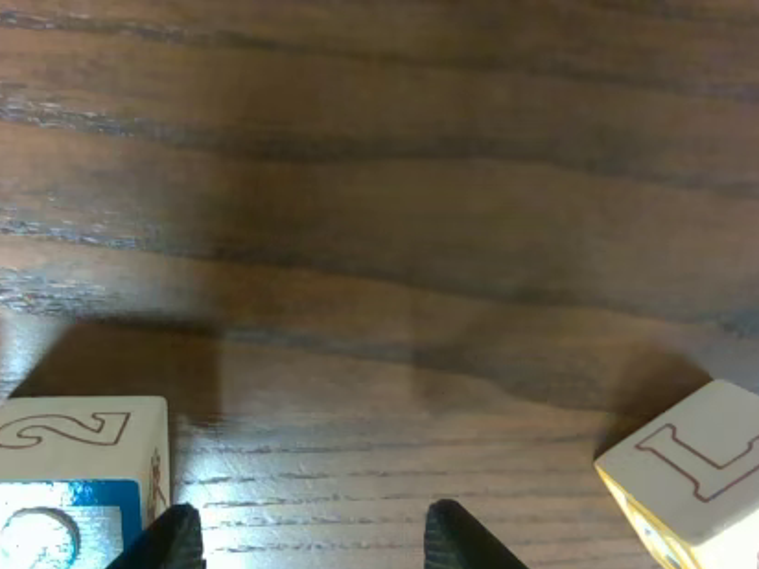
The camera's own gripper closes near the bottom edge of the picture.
Query: Quick sanity check: is the pale block at pixel (743, 487) closer than 11 centimeters to the end effector tips?
a) Yes
b) No
Result: a)
